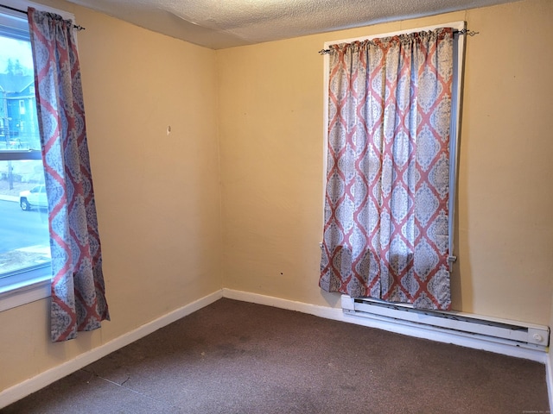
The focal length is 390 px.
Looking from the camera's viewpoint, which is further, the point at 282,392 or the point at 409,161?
the point at 409,161

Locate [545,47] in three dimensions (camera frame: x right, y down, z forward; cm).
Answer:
(159, -94, 232)

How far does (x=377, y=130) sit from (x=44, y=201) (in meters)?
2.16

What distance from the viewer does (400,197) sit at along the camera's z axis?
272cm

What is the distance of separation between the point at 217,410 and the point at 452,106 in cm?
231

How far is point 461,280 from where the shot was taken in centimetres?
270

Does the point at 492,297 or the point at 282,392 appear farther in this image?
the point at 492,297

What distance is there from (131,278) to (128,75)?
141 cm

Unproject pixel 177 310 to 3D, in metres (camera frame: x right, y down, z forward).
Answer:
(-0.80, 0.84, 3.21)

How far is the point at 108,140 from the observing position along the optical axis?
2.59 metres

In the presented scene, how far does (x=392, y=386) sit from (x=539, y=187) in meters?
1.50

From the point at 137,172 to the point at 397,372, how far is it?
85.6 inches

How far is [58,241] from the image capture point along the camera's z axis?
2.21 meters

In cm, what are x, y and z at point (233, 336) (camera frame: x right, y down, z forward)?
(-31, 96, 290)

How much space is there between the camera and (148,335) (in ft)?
9.57

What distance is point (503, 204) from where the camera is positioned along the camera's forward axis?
2.53 m

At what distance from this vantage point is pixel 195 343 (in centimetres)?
280

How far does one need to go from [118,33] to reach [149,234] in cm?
139

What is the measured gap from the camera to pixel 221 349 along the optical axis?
2.71m

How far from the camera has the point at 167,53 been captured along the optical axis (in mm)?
2975
